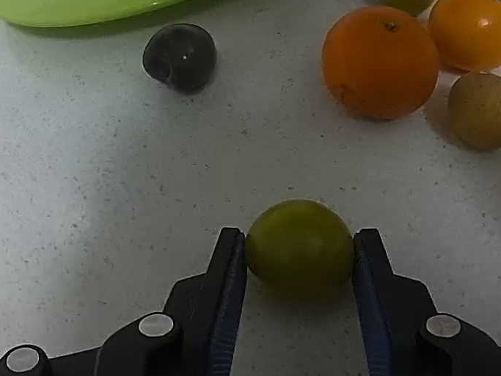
Query: From the camera's view, which of the two is not the rightmost: the green fruit near column 297, row 246 or the small orange near column 378, row 61?
Result: The green fruit.
Query: Would sliding the green fruit near column 297, row 246 a little rightward in the image bring it nearer to the small orange near column 378, row 61?
Result: Yes.
